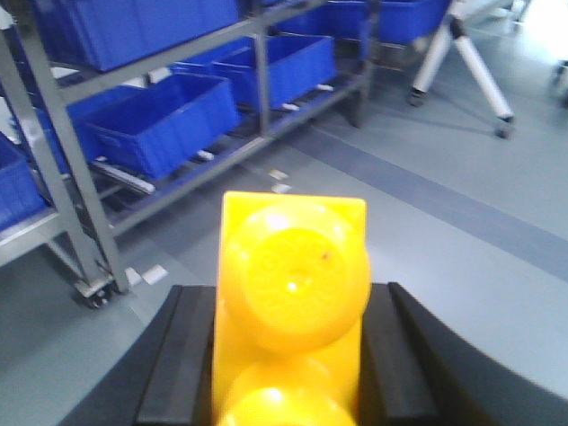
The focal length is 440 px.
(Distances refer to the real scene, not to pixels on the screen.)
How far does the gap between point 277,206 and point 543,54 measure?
342.7 centimetres

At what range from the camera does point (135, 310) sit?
1381 mm

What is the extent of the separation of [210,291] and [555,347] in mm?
1450

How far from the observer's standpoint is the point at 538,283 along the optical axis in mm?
1451

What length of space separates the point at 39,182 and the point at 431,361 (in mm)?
1216

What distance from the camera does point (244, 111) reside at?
1.75m

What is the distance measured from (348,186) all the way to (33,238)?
1166 millimetres

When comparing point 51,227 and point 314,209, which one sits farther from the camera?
point 51,227

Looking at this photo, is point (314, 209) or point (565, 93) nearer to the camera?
point (314, 209)

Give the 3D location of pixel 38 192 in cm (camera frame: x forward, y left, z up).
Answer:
(110.6, 60.6, 5.0)

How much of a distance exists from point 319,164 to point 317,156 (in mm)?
57

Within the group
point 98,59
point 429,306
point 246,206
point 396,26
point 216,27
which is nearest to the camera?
point 246,206

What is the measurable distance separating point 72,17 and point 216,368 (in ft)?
3.54

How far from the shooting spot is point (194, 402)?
9.0 cm

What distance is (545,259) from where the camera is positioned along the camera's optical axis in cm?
152.6

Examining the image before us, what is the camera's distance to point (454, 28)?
6.677ft

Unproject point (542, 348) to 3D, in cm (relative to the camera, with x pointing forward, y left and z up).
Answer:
(127.7, -72.9, -38.1)

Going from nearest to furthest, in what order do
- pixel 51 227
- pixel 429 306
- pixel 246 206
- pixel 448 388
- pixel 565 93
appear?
pixel 448 388, pixel 246 206, pixel 51 227, pixel 429 306, pixel 565 93

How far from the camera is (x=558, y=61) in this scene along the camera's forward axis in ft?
9.18

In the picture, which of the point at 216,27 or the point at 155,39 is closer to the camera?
the point at 155,39

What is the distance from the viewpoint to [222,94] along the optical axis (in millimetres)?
1564

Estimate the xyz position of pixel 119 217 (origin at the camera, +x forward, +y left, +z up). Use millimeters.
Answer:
(1301, 477, -14)

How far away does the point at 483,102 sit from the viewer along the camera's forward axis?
7.881ft
